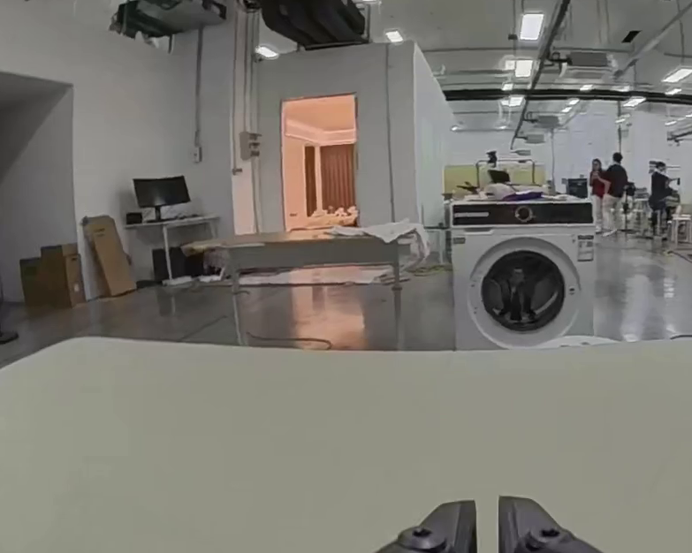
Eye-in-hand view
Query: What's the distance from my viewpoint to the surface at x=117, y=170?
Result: It's 5794 millimetres away.
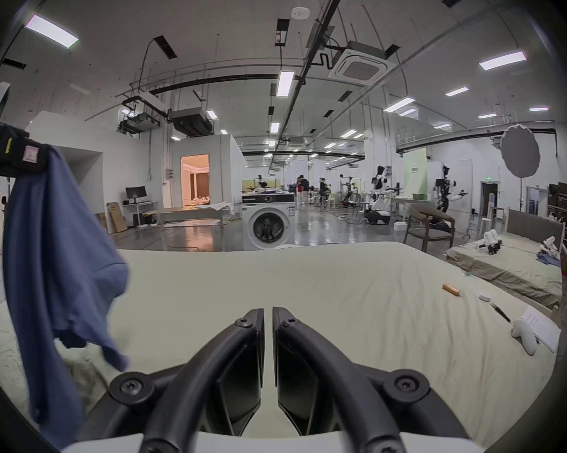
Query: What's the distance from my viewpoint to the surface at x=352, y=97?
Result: It's 6888 millimetres away.
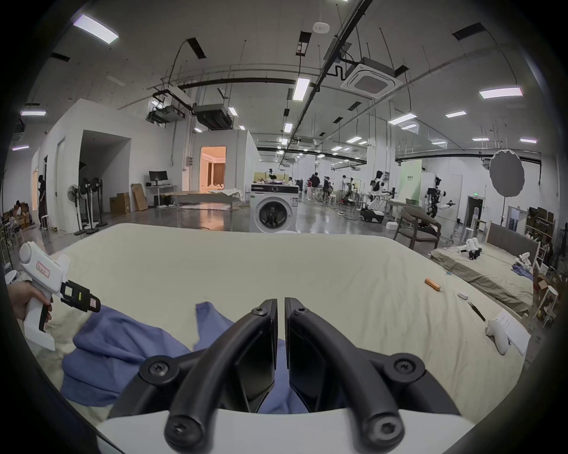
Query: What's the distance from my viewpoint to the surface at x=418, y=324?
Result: It's 289 millimetres away.
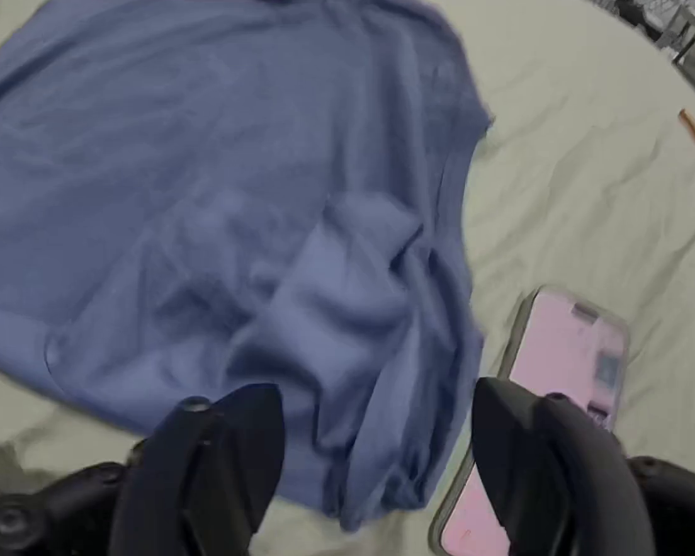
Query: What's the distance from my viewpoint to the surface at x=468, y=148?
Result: It's 257 millimetres away.
